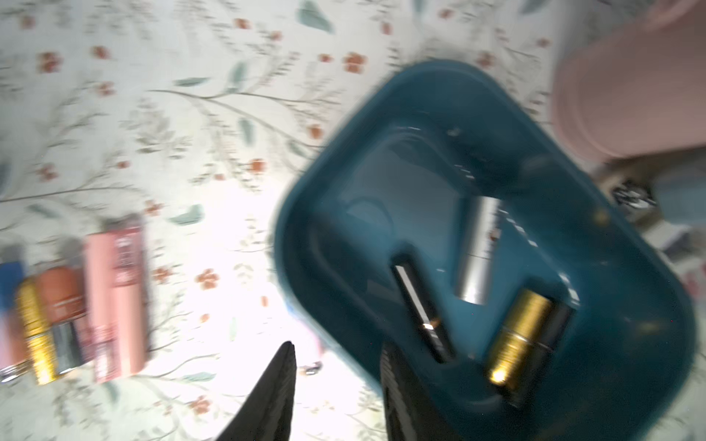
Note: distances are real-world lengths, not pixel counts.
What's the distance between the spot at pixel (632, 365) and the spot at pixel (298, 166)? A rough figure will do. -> About 27 centimetres.
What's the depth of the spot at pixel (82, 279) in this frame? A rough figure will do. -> It's 19 centimetres away.
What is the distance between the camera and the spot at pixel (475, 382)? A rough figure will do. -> It's about 21 centimetres away.
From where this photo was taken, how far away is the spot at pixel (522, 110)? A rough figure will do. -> I'd estimate 14 centimetres.
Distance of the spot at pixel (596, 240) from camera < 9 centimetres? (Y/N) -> N.
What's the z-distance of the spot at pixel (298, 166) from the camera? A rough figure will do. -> It's roughly 20 centimetres from the lens.
